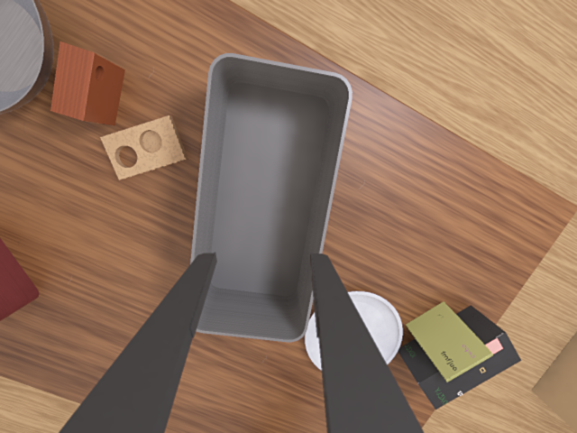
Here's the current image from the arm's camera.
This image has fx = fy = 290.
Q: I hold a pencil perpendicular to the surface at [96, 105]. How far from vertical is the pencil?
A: 90 deg
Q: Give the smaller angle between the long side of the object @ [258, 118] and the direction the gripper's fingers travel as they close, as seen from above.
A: 81 deg
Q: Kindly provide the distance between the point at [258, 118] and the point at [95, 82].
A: 16 cm
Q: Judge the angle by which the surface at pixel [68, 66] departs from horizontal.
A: 0 deg
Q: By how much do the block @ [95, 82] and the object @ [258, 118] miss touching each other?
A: 11 cm
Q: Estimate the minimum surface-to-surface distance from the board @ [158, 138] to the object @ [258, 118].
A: 4 cm
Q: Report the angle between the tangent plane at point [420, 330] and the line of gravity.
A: 21 deg
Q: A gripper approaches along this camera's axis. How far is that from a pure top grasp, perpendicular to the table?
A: 13 deg
